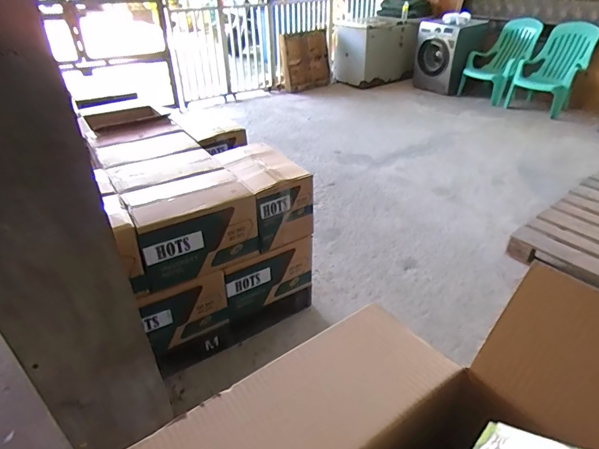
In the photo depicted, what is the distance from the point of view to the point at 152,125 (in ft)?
6.754

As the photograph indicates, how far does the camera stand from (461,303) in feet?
6.514

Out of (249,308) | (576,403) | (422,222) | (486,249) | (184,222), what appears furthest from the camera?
(422,222)

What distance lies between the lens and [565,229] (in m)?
2.283

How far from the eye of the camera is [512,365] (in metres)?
0.485

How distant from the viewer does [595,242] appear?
2.181m

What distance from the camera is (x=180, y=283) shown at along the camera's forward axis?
1440 millimetres

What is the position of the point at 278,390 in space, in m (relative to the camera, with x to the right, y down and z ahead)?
(-0.027, 0.213, 0.500)

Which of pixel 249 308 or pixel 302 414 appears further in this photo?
pixel 249 308

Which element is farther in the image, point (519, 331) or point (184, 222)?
point (184, 222)

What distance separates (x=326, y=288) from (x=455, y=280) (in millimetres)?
709

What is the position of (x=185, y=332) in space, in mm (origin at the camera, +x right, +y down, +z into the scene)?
(-454, 429, 1544)

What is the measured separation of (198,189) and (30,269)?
71.8 cm

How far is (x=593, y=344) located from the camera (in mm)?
439

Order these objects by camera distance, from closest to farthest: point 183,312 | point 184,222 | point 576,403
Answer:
1. point 576,403
2. point 184,222
3. point 183,312

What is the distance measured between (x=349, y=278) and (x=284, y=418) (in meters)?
1.712

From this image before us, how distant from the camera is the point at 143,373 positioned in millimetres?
1102

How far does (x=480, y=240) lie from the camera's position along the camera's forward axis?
2400 mm

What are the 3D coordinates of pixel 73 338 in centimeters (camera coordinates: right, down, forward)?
(-54.8, 27.5, 94.2)

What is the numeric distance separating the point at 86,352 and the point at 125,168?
2.911 feet

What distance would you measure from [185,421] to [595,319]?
49.5 cm

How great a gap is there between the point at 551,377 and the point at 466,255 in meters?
1.959

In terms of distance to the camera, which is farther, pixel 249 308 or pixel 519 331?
pixel 249 308
